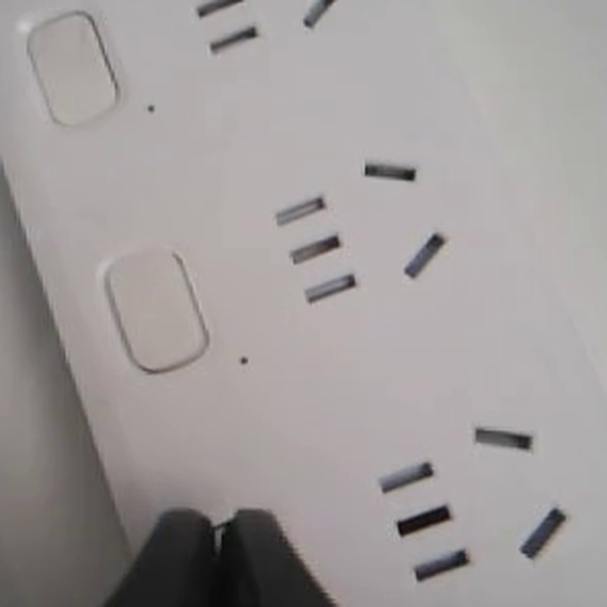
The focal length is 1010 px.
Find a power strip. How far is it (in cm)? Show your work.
Pixel: (179, 181)
Edges: (120, 505), (560, 309)
Apparent span = sqrt((560 - 120)**2 + (505 - 309)**2) = 482 px
True span ~ 7.3 cm
Depth = focal length * true span / apparent span = 1010 * 7.3 / 482 = 15.3 cm
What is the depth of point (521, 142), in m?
0.176
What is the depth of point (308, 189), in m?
0.161
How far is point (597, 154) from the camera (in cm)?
17.4
